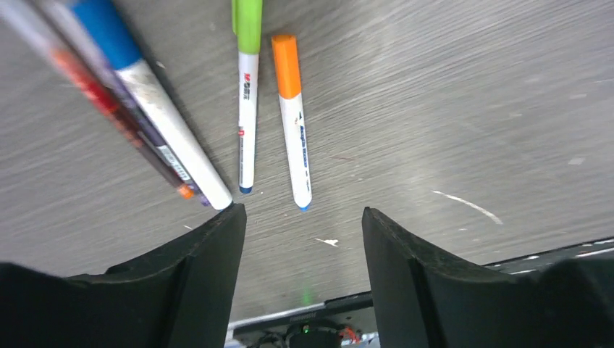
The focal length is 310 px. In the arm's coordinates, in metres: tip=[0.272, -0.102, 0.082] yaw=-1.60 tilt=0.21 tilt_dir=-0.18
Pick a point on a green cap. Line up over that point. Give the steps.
Green cap: at (247, 22)
Where the gripper would land: (299, 147)
Gap right in the picture ≈ -0.023 m
Gap up in the picture ≈ 0.073 m
Picture right, in the arm's axes = (cos(yaw), sin(yaw)) = (cos(-1.60), sin(-1.60)) = (-0.029, -1.000)
Picture up, in the arm's axes = (-sin(yaw), cos(yaw)) = (1.000, -0.029)
Move = gap right · picture right + gap up · picture up = -0.023 · (-0.029, -1.000) + 0.073 · (1.000, -0.029) = (0.074, 0.021) m
Goal = tip + move = (0.272, -0.102) + (0.074, 0.021) = (0.346, -0.081) m
Distance to move = √(0.074² + 0.021²) = 0.077 m
Lined up already (within 0.02 m)? 0.077 ≥ 0.02, so no
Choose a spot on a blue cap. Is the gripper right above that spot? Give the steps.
Blue cap: at (107, 32)
Where the gripper would land: (299, 147)
Gap right in the picture ≈ -0.087 m
Gap up in the picture ≈ 0.070 m
Picture right, in the arm's axes = (cos(yaw), sin(yaw)) = (cos(-1.60), sin(-1.60)) = (-0.029, -1.000)
Picture up, in the arm's axes = (-sin(yaw), cos(yaw)) = (1.000, -0.029)
Move = gap right · picture right + gap up · picture up = -0.087 · (-0.029, -1.000) + 0.070 · (1.000, -0.029) = (0.073, 0.085) m
Goal = tip + move = (0.272, -0.102) + (0.073, 0.085) = (0.345, -0.017) m
Distance to move = √(0.073² + 0.085²) = 0.112 m
Lined up (within 0.02 m)? 0.112 ≥ 0.02, so no
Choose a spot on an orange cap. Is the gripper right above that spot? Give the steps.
Orange cap: at (287, 67)
Where the gripper would land: (299, 147)
Gap right in the picture ≈ -0.006 m
Gap up in the picture ≈ 0.052 m
Picture right, in the arm's axes = (cos(yaw), sin(yaw)) = (cos(-1.60), sin(-1.60)) = (-0.029, -1.000)
Picture up, in the arm's axes = (-sin(yaw), cos(yaw)) = (1.000, -0.029)
Move = gap right · picture right + gap up · picture up = -0.006 · (-0.029, -1.000) + 0.052 · (1.000, -0.029) = (0.052, 0.004) m
Goal = tip + move = (0.272, -0.102) + (0.052, 0.004) = (0.324, -0.098) m
Distance to move = √(0.052² + 0.004²) = 0.052 m
Lined up (within 0.02 m)? 0.052 ≥ 0.02, so no
